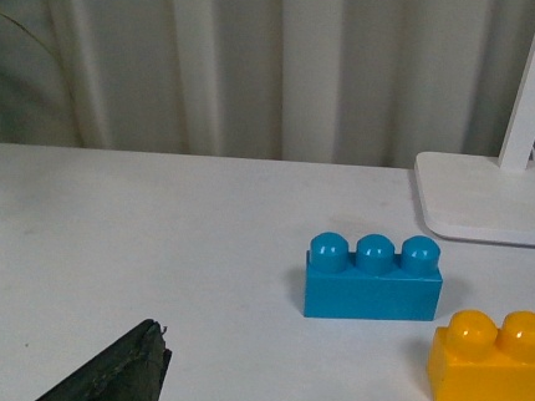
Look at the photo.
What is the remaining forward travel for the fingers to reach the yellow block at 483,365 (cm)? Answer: Looks like 13.3 cm.
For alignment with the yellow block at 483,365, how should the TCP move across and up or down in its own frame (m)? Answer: Shift 0.085 m to the right and 0.133 m down.
